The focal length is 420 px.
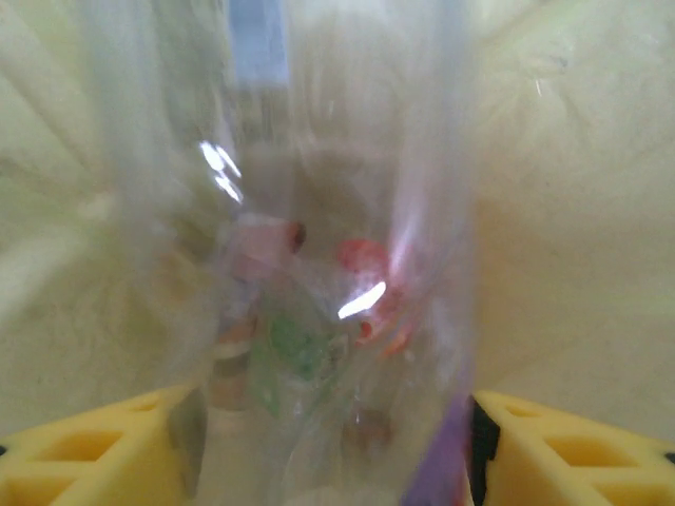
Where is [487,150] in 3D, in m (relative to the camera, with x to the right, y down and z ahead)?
(0.066, -0.045, 0.173)

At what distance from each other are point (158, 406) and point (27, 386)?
12.8 cm

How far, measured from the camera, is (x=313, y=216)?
162mm

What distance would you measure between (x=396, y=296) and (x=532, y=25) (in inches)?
3.84

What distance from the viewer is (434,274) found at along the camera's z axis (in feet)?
0.496

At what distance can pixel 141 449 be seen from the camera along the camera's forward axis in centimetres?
6.6

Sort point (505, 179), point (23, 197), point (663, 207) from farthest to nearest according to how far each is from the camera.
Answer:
point (505, 179) > point (23, 197) > point (663, 207)

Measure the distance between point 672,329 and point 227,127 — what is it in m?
0.164

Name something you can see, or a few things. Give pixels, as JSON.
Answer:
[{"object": "clear plastic bottle", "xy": [316, 263]}]

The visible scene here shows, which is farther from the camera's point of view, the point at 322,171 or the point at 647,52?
the point at 322,171

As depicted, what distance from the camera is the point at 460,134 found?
181 mm

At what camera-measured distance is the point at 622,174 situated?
13.1 centimetres

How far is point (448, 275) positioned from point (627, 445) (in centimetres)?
8.8

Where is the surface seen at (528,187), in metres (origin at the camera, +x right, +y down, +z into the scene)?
(0.080, -0.028, 0.167)

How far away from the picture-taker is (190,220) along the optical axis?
0.160 meters

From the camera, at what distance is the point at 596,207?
14.5 cm

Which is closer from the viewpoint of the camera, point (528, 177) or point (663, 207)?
point (663, 207)

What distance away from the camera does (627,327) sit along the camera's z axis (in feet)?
0.475
